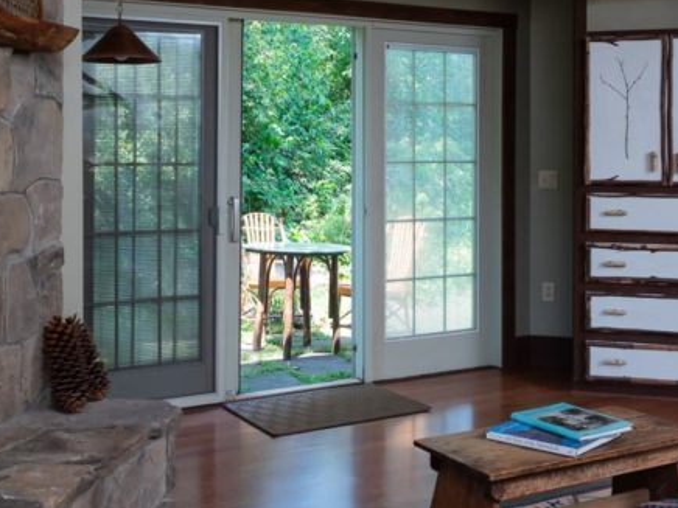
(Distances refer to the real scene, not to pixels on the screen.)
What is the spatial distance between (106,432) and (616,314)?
3209 millimetres

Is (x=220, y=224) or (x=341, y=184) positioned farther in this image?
(x=341, y=184)

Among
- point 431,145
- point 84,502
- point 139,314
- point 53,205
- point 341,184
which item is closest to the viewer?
point 84,502

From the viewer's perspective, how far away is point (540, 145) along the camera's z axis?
5682 mm

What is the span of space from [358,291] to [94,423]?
2.76m

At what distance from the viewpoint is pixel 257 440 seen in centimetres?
427

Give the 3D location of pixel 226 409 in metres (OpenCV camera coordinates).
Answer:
(-0.56, 0.76, 4.80)

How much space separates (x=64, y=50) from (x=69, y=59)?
0.13 ft

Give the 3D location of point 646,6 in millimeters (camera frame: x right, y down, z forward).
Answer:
(1655, -1335, 5321)

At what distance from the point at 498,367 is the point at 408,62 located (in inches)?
73.4

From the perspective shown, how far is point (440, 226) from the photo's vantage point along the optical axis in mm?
5659

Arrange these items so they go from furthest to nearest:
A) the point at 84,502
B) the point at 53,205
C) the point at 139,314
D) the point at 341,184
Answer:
the point at 341,184 > the point at 139,314 > the point at 53,205 > the point at 84,502

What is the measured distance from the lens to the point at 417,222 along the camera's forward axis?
5566 mm

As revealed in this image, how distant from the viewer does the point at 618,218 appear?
16.7ft

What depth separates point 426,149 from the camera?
5.57 meters

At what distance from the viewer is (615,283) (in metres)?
5.14

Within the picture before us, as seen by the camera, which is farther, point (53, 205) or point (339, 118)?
point (339, 118)

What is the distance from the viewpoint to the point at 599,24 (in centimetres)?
532

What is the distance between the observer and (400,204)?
18.0 feet

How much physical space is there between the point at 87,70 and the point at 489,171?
244 cm

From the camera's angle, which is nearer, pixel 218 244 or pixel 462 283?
pixel 218 244

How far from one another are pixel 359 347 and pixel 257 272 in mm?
2190

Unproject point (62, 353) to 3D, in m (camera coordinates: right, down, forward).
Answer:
(-0.84, 0.30, 2.94)
